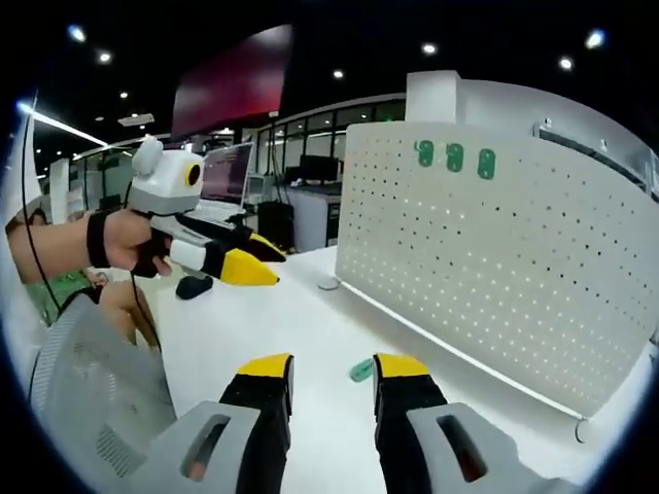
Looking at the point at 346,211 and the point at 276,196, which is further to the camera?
the point at 276,196

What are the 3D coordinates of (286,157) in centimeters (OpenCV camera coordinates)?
(-122.6, -255.7, 527.6)

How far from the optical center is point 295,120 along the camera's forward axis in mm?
4818

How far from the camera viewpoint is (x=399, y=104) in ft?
9.85

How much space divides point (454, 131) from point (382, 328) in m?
0.36

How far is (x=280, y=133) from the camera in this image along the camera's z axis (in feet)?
17.27

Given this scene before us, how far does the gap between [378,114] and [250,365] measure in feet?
14.09

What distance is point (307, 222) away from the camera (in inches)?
98.39

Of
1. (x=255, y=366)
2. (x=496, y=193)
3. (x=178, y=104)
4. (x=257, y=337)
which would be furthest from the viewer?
(x=178, y=104)

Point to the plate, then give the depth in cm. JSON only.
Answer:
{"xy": [505, 258], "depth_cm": 23.8}

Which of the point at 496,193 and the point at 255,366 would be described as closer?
the point at 255,366

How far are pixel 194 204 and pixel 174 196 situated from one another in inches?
2.00

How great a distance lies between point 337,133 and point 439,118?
2.58 m

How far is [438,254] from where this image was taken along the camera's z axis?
1.068ft

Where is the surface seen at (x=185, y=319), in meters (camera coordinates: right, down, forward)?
(-0.291, 0.129, 0.346)

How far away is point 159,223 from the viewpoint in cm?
14.7

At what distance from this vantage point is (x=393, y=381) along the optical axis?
7.7cm

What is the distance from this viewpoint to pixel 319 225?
2399 mm
